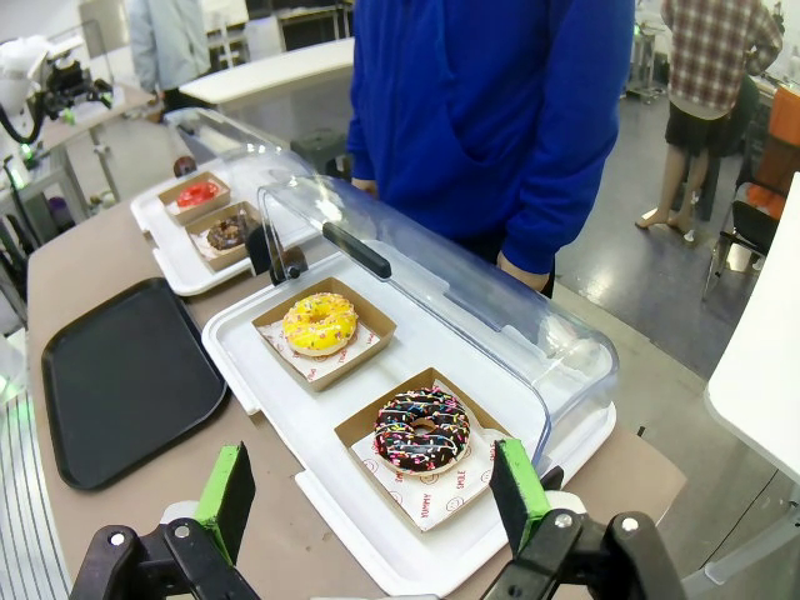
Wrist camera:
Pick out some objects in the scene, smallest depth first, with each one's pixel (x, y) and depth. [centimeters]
1. clear plastic cover: [568, 365], 31.4 cm
2. white plastic tray: [404, 560], 36.3 cm
3. chocolate donut with sprinkles: [420, 431], 42.4 cm
4. brown cardboard box: [353, 430], 45.1 cm
5. white table: [753, 390], 47.1 cm
6. black tray: [133, 375], 54.6 cm
7. yellow frosted donut: [318, 324], 55.2 cm
8. brown cardboard box: [371, 318], 56.5 cm
9. brown cardboard box: [224, 259], 69.4 cm
10. brown chocolate donut: [229, 233], 73.9 cm
11. white plastic tray: [175, 254], 74.0 cm
12. red frosted donut: [198, 194], 84.0 cm
13. brown cardboard box: [170, 195], 89.3 cm
14. black chair: [773, 166], 154.7 cm
15. white table: [319, 63], 185.1 cm

